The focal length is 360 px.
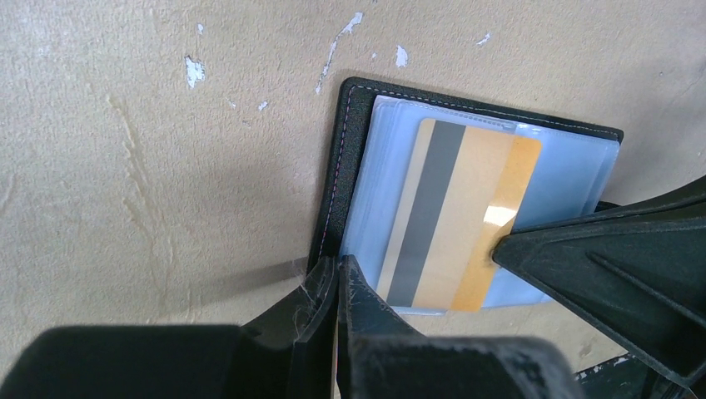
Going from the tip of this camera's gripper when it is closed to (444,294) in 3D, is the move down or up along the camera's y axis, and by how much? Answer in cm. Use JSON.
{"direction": "down", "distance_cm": 1.9}

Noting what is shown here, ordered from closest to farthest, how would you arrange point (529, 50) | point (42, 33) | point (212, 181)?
point (42, 33) < point (212, 181) < point (529, 50)

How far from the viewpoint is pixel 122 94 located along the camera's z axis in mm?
105

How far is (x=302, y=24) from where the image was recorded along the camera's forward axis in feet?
0.377

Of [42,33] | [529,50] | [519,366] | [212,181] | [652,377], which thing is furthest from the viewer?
[652,377]

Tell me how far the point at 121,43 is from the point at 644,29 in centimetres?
21.9

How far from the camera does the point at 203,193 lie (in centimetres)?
12.4

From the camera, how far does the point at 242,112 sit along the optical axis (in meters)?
0.119

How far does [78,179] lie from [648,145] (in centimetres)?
27.3

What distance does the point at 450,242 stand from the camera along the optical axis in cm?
15.9

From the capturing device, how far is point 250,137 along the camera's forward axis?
123mm

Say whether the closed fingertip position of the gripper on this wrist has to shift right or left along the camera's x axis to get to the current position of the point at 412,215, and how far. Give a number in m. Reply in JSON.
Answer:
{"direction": "right", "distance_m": 0.030}

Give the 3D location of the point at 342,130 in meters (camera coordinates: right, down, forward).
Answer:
(-0.006, -0.026, 0.130)

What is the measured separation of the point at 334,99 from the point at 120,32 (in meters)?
0.066

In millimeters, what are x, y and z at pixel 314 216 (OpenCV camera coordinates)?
(-18, 5, 143)

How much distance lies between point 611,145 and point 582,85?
3.5 centimetres

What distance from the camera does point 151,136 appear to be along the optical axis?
11.2 centimetres

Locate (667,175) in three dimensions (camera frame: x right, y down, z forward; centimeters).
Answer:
(19.4, -1.7, 22.3)

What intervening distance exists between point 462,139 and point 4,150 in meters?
0.147

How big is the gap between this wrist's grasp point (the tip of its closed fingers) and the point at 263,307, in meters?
0.038

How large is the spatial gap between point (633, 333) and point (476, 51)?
0.130m

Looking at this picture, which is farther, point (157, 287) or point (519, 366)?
point (157, 287)

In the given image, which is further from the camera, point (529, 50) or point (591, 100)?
point (591, 100)

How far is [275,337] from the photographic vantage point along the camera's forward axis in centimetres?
6.8

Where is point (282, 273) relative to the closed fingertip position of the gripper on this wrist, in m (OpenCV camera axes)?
(-0.024, 0.005, 0.000)

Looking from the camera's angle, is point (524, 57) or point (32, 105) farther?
point (524, 57)

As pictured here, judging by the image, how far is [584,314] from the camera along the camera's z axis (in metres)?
0.147
